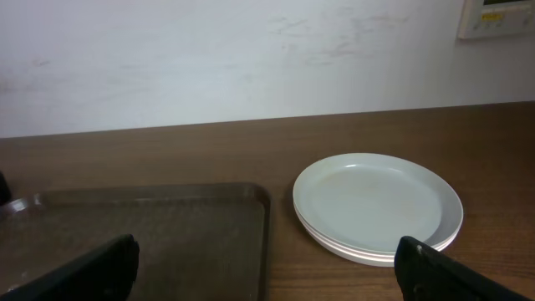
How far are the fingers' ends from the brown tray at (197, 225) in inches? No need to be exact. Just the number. 11
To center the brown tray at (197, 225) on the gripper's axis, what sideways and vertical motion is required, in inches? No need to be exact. left 3, then down 6
